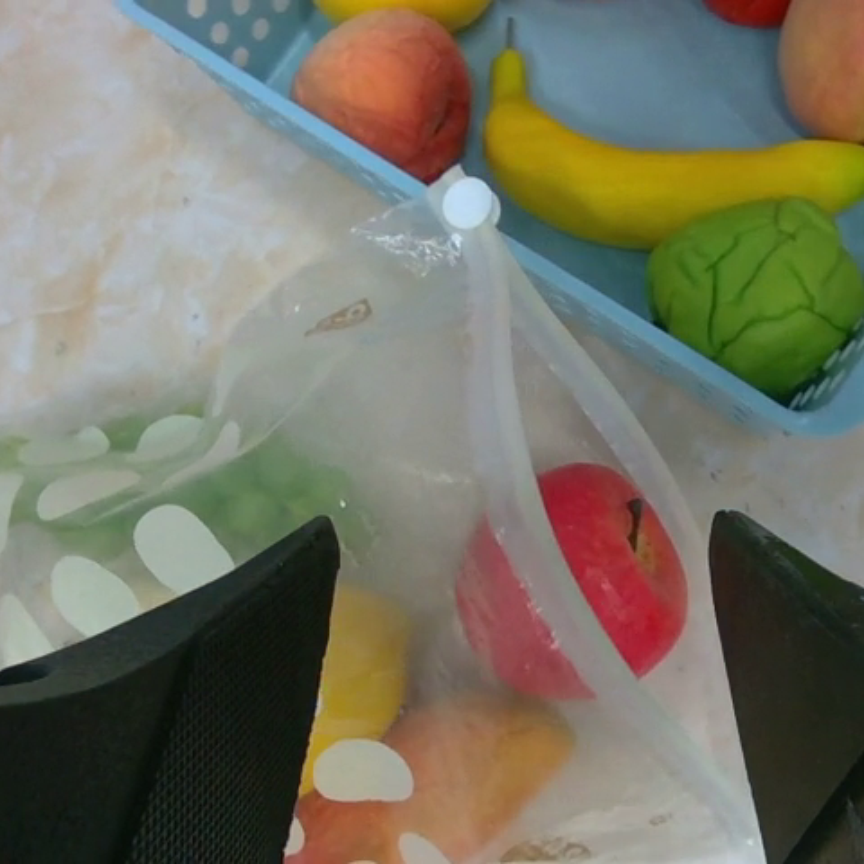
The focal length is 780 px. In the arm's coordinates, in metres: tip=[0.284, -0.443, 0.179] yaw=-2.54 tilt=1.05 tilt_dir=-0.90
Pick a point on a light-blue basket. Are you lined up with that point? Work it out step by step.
Light-blue basket: pixel (623, 85)
Going straight down, the gripper lands at: (576, 552)
Error right in the image ≈ 0.021 m
Error up in the image ≈ 0.192 m
Image right, in the arm's axes = (cos(yaw), sin(yaw)) = (cos(-2.54), sin(-2.54)) = (-0.824, -0.566)
Image up, in the arm's axes = (-sin(yaw), cos(yaw)) = (0.566, -0.824)
Move = error right × image right + error up × image up = 0.021 × (-0.824, -0.566) + 0.192 × (0.566, -0.824) = (0.091, -0.170) m
Target = tip + move = (0.284, -0.443) + (0.091, -0.170) = (0.375, -0.613) m
Length of the move = √(0.091² + (-0.170)²) = 0.193 m
Lined up (within 0.02 m)? 0.193 ≥ 0.02, so no
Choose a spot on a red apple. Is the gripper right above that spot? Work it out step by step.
Red apple: pixel (612, 539)
Going straight down, the gripper lands at: (576, 552)
Error right in the image ≈ 0.015 m
Error up in the image ≈ 0.002 m
Image right, in the arm's axes = (cos(yaw), sin(yaw)) = (cos(-2.54), sin(-2.54)) = (-0.824, -0.566)
Image up, in the arm's axes = (-sin(yaw), cos(yaw)) = (0.566, -0.824)
Move = error right × image right + error up × image up = 0.015 × (-0.824, -0.566) + 0.002 × (0.566, -0.824) = (-0.011, -0.010) m
Target = tip + move = (0.284, -0.443) + (-0.011, -0.010) = (0.273, -0.453) m
Length of the move = √((-0.011)² + (-0.010)²) = 0.015 m
Lined up (within 0.02 m)? 0.015 < 0.02, so yes
